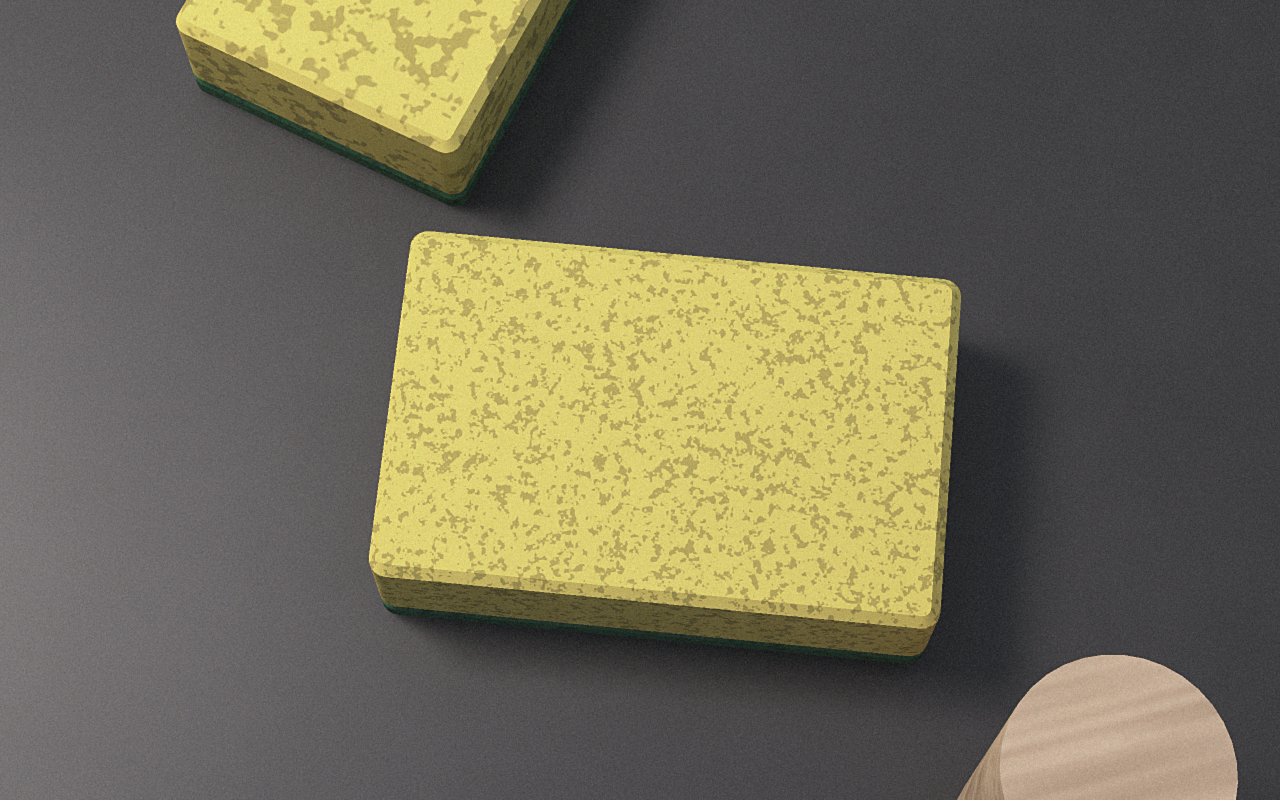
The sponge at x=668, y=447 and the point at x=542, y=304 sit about 3.9 centimetres from each other.
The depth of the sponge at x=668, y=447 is 54.1 centimetres.
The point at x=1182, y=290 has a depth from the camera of 58.8 centimetres.
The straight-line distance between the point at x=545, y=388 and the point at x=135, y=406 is 9.4 centimetres.
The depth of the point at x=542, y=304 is 55.0 centimetres.
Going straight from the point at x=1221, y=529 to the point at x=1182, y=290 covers 5.3 centimetres.
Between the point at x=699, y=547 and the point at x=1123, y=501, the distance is 9.7 centimetres.
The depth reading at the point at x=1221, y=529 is 57.1 centimetres.
